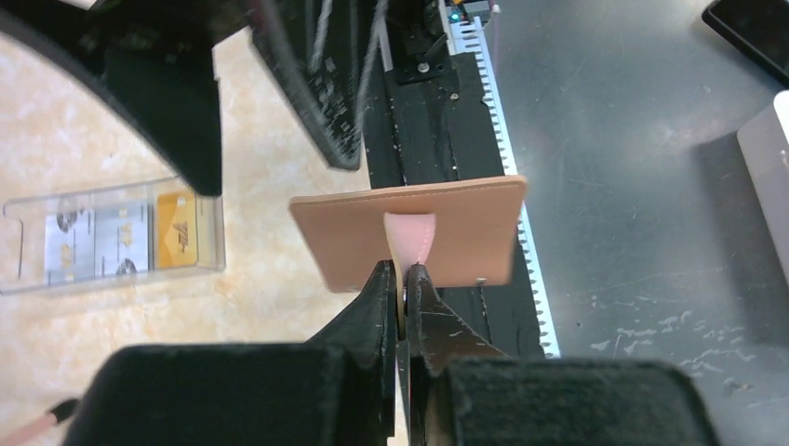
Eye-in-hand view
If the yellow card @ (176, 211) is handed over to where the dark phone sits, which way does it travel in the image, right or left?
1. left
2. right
2.

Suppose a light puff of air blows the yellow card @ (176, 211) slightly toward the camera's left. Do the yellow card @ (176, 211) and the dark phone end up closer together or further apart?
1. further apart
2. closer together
1.

